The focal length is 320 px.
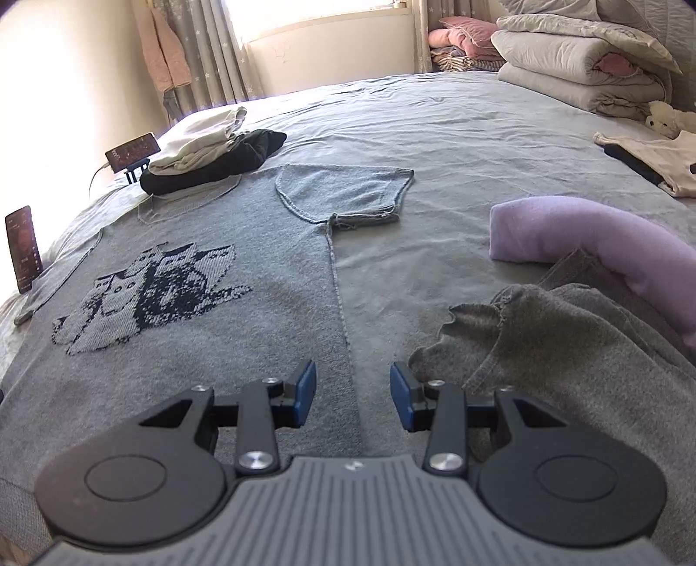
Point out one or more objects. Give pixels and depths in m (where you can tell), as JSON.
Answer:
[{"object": "plush toy", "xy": [669, 117]}, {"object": "lilac garment", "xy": [610, 243], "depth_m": 0.176}]

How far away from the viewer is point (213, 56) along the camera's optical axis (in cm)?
176.7

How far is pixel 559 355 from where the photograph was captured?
0.15 metres

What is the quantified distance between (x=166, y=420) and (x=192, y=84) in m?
2.67

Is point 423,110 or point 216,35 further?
point 216,35

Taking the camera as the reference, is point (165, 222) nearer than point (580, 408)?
No

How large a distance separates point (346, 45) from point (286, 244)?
8.018 ft

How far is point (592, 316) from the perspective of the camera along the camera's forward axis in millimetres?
146

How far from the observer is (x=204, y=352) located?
8.60 inches

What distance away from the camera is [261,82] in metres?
2.07

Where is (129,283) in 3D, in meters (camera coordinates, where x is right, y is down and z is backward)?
(-0.259, -0.006, -0.315)

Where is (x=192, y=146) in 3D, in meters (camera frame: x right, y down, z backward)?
(-0.285, -0.255, -0.491)

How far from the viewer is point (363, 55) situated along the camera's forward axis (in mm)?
2016

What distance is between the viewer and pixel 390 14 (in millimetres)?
1794

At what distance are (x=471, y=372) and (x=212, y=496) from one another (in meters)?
0.15

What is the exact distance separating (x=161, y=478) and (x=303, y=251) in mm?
255

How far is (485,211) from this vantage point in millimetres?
309

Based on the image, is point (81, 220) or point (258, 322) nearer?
point (258, 322)
